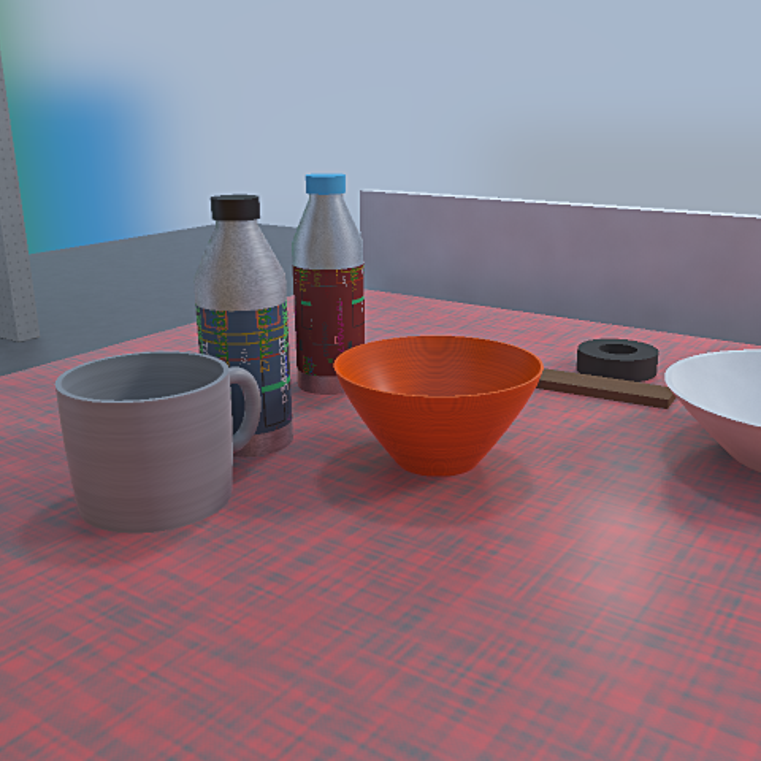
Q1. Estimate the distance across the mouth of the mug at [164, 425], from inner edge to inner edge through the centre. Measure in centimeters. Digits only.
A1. 8.7

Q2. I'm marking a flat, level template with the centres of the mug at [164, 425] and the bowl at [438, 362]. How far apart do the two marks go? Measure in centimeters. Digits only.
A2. 17.4

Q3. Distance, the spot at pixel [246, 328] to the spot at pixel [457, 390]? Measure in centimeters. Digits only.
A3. 14.9

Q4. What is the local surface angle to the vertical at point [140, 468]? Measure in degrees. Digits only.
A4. 2

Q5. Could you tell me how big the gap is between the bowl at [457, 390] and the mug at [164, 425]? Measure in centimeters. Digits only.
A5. 4.9

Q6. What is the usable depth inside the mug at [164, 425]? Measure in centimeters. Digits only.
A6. 7.1

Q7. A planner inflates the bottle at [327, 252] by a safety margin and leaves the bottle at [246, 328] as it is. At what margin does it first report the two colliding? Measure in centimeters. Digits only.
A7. 7.3

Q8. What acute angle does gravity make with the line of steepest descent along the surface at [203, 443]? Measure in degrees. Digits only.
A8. 2

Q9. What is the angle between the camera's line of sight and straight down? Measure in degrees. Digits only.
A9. 72

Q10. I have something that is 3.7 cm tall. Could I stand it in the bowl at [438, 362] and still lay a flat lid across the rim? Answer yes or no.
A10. Yes.

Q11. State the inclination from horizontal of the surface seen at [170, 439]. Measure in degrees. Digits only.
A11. 89

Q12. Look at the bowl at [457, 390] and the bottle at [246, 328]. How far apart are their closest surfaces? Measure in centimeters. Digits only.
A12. 3.7

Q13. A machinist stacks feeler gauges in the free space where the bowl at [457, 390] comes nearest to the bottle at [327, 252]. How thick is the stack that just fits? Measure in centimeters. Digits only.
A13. 8.3

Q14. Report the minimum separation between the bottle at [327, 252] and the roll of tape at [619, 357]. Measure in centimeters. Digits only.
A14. 18.0

